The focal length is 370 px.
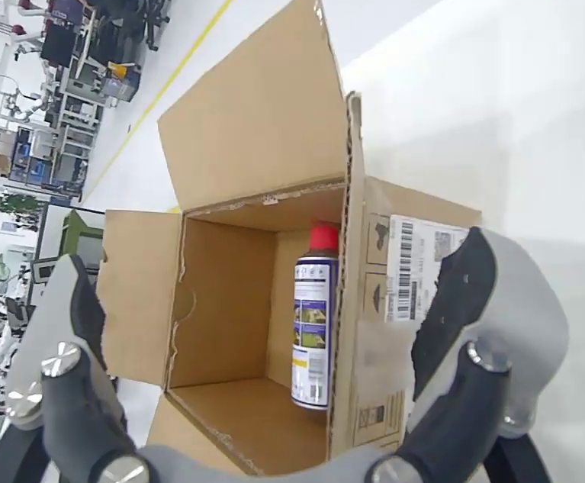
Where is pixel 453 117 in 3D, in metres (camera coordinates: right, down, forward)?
(0.160, -0.126, 0.367)

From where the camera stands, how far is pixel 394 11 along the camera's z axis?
4.112ft

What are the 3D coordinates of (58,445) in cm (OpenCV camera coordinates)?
(-4.3, 3.7, 6.3)

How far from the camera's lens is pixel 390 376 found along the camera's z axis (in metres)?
0.251

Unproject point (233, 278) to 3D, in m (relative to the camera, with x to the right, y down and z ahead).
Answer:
(-0.086, 0.052, 0.509)

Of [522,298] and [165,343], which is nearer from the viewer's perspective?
[522,298]

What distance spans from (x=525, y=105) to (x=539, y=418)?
0.258 meters

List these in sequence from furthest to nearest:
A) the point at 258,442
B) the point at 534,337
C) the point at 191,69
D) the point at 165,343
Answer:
1. the point at 191,69
2. the point at 165,343
3. the point at 258,442
4. the point at 534,337

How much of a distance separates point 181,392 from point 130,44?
14.716 ft

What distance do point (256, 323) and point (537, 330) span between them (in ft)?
1.577

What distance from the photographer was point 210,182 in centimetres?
37.9

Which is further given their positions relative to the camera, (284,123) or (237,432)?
(237,432)

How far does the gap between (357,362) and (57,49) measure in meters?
4.770

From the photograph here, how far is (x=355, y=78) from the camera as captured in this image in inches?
19.25

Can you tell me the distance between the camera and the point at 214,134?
0.341 m

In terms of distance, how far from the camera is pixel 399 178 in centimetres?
41.4

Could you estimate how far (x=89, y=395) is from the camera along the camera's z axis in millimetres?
72

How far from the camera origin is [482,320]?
78 millimetres

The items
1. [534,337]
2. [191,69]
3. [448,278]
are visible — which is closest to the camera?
[534,337]

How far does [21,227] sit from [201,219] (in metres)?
6.159

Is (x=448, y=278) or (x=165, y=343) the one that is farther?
(x=165, y=343)

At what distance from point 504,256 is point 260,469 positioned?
0.284 m

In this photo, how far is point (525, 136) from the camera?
0.311 meters
